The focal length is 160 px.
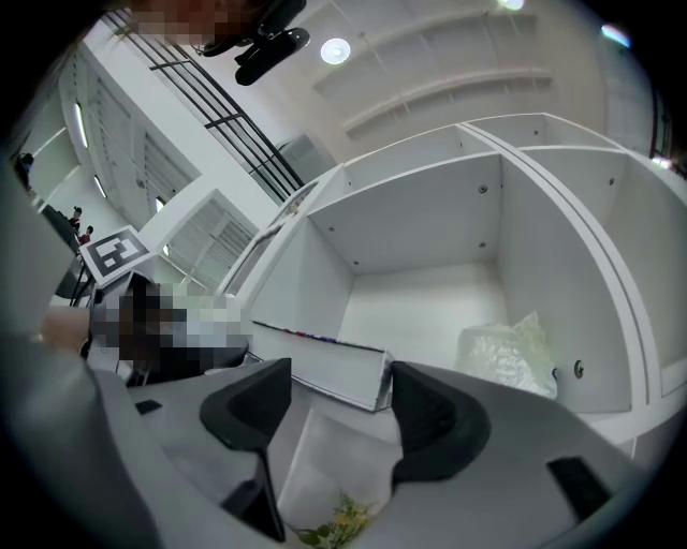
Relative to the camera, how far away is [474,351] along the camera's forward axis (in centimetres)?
10.5

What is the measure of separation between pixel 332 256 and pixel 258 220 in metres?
1.646

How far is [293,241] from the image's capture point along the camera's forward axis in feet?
1.060

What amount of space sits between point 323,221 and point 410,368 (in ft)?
1.145

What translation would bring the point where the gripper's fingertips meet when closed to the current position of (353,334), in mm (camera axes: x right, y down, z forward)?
(31, 91, 281)

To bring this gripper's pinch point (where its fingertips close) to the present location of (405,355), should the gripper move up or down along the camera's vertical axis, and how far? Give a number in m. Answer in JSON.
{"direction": "down", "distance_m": 0.105}

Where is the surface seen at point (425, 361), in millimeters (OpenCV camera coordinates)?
(153, 161, 264)

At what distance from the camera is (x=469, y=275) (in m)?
0.308

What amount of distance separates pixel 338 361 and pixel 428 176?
28.4 cm

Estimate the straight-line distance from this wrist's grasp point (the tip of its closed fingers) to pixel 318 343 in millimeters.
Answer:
15

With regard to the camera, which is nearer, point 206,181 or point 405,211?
point 405,211

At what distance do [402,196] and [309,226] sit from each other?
0.690 feet

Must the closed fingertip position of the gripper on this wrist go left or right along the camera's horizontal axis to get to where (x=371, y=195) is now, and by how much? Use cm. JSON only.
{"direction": "right", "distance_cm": 5.9}

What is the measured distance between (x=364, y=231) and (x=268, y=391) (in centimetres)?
33.8

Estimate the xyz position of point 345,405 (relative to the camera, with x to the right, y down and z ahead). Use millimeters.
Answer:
(1, 95, 99)

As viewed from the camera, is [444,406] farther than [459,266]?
No

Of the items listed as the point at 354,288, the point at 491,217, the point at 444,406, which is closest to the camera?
the point at 444,406

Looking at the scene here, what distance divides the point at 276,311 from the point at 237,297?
74mm

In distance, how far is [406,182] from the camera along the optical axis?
24.0 cm

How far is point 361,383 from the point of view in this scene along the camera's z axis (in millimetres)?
86

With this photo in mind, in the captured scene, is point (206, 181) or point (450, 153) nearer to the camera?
point (450, 153)

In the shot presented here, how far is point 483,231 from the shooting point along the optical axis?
25.1 centimetres

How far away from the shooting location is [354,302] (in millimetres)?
444

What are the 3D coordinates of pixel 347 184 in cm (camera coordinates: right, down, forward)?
(1.2, -31.7, 52.3)

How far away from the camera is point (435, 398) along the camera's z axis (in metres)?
0.050

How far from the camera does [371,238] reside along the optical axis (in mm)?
363

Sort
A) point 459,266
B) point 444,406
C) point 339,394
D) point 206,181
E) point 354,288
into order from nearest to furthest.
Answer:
point 444,406, point 339,394, point 459,266, point 354,288, point 206,181
